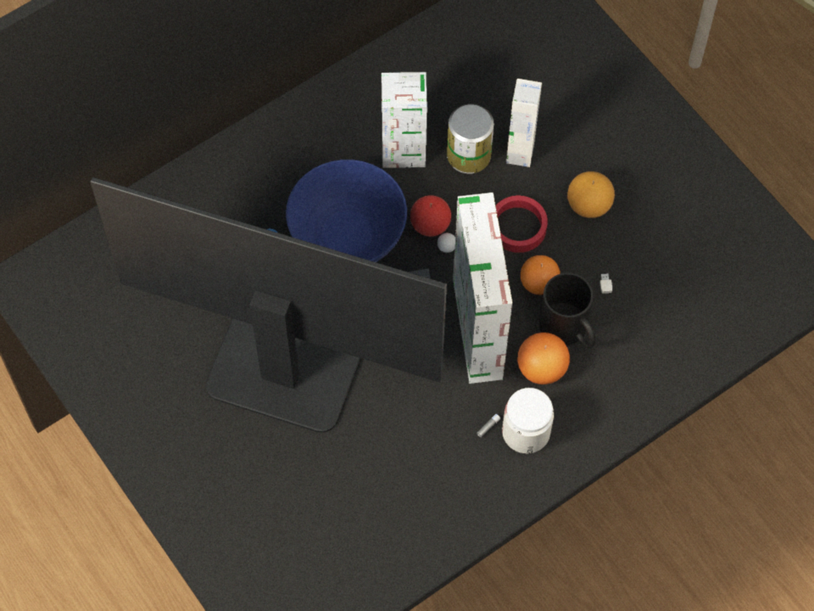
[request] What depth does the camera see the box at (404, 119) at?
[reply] It's roughly 305 cm from the lens.
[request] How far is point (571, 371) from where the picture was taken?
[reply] It's about 302 cm away.
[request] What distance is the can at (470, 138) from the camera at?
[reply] The camera is 308 cm from the can at (470, 138).
